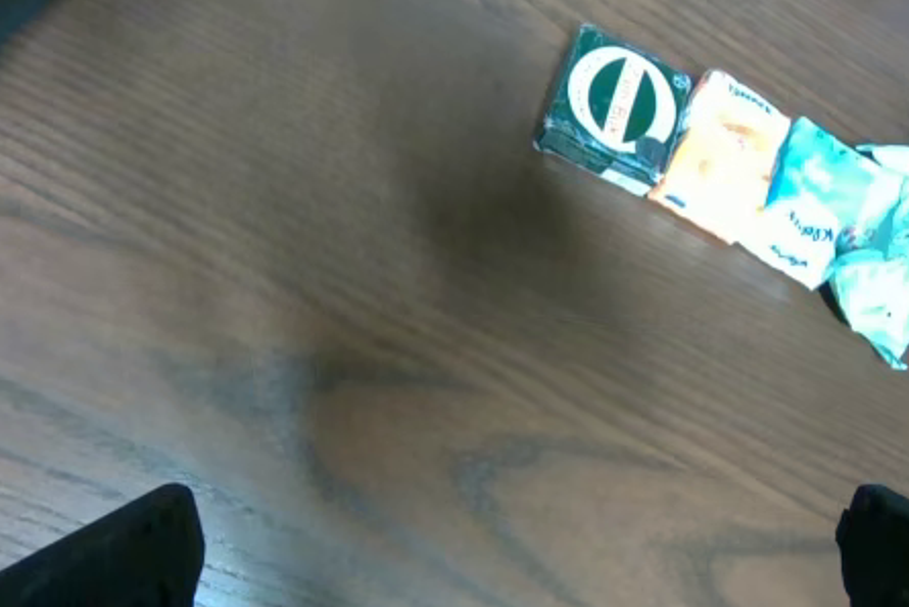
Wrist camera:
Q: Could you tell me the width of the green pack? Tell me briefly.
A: The green pack has a width of 6.2 centimetres.
